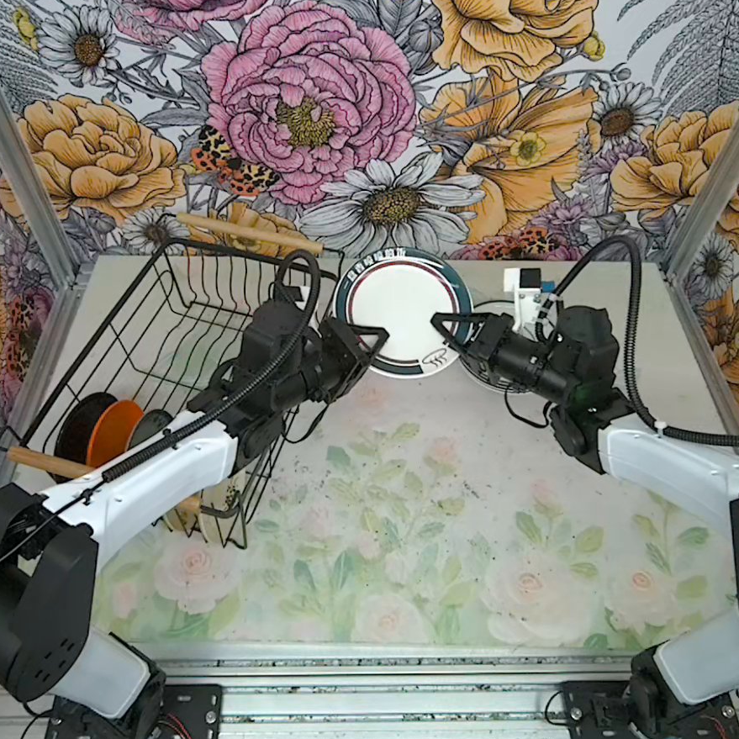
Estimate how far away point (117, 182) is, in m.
1.132
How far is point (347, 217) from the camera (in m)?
1.192
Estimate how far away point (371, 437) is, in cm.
100.2
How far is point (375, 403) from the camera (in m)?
1.044
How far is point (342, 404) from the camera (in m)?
1.042
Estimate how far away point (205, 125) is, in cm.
104.7
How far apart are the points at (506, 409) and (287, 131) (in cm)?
58.5
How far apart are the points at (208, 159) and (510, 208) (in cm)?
55.3
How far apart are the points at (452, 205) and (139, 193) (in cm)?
57.0
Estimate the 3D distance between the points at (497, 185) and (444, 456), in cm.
49.1
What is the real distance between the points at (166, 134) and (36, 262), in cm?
35.8
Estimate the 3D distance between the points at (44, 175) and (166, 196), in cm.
20.7
